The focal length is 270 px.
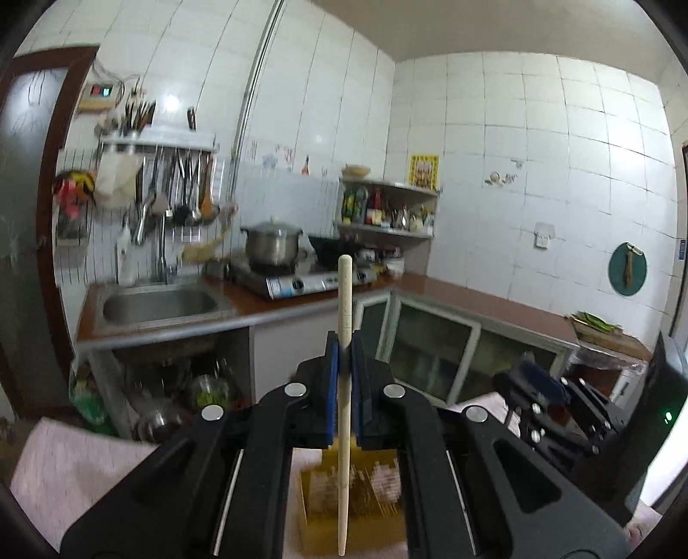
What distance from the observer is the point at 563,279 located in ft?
4.221

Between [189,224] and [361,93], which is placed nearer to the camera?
[189,224]

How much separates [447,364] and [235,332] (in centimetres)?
111.7

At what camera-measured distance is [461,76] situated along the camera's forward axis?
5.104 ft

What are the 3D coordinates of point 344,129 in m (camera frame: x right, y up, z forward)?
(0.008, 1.049, 1.723)

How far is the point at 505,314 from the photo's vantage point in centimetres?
122.3

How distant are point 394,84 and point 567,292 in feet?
7.347

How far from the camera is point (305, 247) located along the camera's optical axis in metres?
1.690

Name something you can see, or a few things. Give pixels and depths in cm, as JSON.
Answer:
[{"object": "chopstick", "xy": [344, 387], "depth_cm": 11.7}]

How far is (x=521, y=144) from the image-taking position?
1372 millimetres

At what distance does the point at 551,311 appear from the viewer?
1350 mm

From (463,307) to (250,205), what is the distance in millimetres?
1267

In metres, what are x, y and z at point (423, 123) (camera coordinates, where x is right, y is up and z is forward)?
(0.657, 1.235, 1.854)

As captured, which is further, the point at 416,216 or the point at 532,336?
the point at 416,216

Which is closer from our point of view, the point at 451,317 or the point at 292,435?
the point at 292,435

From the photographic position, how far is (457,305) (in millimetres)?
1326

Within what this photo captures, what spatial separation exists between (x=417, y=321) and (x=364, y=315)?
1.091ft

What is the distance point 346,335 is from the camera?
0.117m
